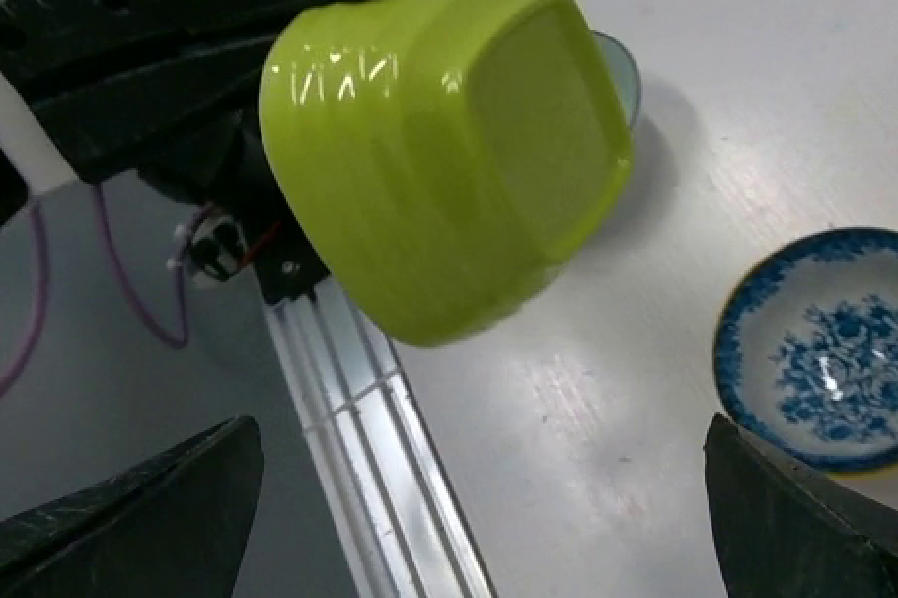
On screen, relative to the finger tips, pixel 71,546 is lower.
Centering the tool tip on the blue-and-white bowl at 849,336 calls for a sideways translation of 18 cm to the right.
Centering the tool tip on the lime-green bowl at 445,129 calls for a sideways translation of 1 cm to the left.
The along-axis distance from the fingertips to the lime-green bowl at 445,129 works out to 7 cm.
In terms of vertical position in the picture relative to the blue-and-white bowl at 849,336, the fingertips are further down.
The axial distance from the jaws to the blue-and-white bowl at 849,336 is 18 cm.
